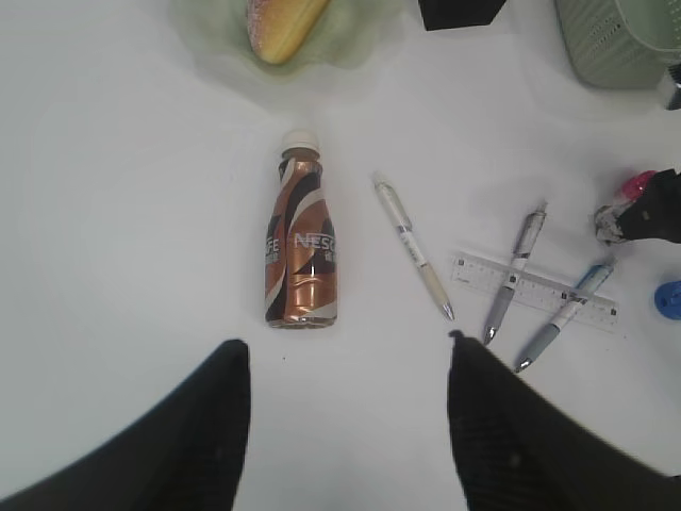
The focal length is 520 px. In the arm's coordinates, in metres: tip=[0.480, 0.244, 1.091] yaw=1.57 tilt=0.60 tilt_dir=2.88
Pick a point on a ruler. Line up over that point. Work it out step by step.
Ruler: at (479, 274)
Where the gripper would land: (277, 357)
Offset right in the picture: about 0.181 m
Offset up in the picture: about 0.075 m
Picture right, in the arm's axes = (cos(yaw), sin(yaw)) = (cos(1.57), sin(1.57)) = (0.001, 1.000)
Picture up, in the arm's axes = (-sin(yaw), cos(yaw)) = (-1.000, 0.001)
Move = offset right * picture right + offset up * picture up = 0.181 * (0.001, 1.000) + 0.075 * (-1.000, 0.001) = (-0.075, 0.181) m
Goal = tip + move = (0.480, 0.244) + (-0.075, 0.181) = (0.405, 0.425) m
Length of the move = sqrt((-0.075)^2 + 0.181^2) = 0.196 m
Already lined up (within 0.02 m)? 0.196 >= 0.02, so no
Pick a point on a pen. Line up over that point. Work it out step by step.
Pen: at (386, 194)
Where the gripper would land: (277, 357)
Offset right in the picture: about 0.093 m
Offset up in the picture: about 0.144 m
Picture right, in the arm's axes = (cos(yaw), sin(yaw)) = (cos(1.57), sin(1.57)) = (0.001, 1.000)
Picture up, in the arm's axes = (-sin(yaw), cos(yaw)) = (-1.000, 0.001)
Move = offset right * picture right + offset up * picture up = 0.093 * (0.001, 1.000) + 0.144 * (-1.000, 0.001) = (-0.144, 0.093) m
Goal = tip + move = (0.480, 0.244) + (-0.144, 0.093) = (0.336, 0.337) m
Length of the move = sqrt((-0.144)^2 + 0.093^2) = 0.171 m
Already lined up (within 0.02 m)? 0.171 >= 0.02, so no
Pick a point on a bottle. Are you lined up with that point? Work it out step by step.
Bottle: at (301, 284)
Where the gripper would land: (277, 357)
Offset right in the picture: about 0.013 m
Offset up in the picture: about 0.054 m
Picture right, in the arm's axes = (cos(yaw), sin(yaw)) = (cos(1.57), sin(1.57)) = (0.001, 1.000)
Picture up, in the arm's axes = (-sin(yaw), cos(yaw)) = (-1.000, 0.001)
Move = offset right * picture right + offset up * picture up = 0.013 * (0.001, 1.000) + 0.054 * (-1.000, 0.001) = (-0.054, 0.013) m
Goal = tip + move = (0.480, 0.244) + (-0.054, 0.013) = (0.426, 0.257) m
Length of the move = sqrt((-0.054)^2 + 0.013^2) = 0.056 m
Lined up (within 0.02 m)? 0.056 >= 0.02, so no
